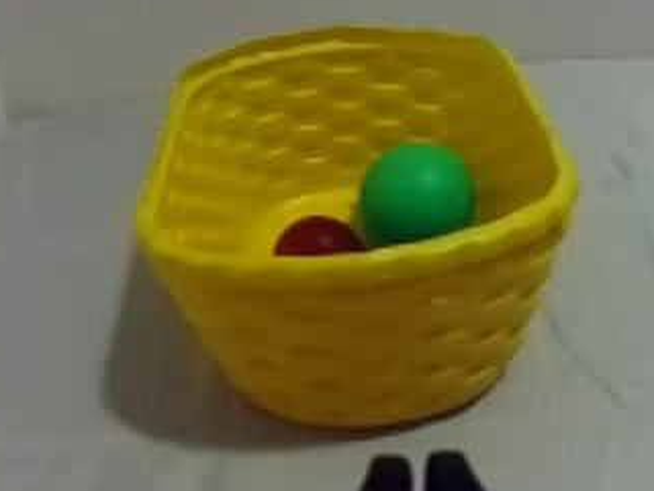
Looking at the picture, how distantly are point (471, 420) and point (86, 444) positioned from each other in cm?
18.5

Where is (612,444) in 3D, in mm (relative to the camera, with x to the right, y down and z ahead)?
(124, 87, 323)

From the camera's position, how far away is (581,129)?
0.539 metres

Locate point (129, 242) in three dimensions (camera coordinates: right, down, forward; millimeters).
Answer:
(-127, -2, 499)

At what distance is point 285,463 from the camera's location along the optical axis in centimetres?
34.2

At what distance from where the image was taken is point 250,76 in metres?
0.457

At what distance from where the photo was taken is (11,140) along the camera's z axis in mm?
654

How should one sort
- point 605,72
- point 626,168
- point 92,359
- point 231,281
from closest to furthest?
point 231,281
point 92,359
point 626,168
point 605,72

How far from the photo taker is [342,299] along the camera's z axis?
0.289 m

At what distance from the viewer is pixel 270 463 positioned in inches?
13.49

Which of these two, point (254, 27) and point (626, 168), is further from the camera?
point (254, 27)

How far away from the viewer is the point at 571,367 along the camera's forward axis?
1.194ft

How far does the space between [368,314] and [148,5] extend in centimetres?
43.7

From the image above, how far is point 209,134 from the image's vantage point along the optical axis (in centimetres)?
44.3

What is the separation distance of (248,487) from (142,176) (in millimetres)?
294

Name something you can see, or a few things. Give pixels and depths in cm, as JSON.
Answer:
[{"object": "basket", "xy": [356, 275], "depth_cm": 28.2}]

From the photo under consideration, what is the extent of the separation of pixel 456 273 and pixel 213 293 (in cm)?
9.1

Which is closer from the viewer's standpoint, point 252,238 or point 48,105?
point 252,238
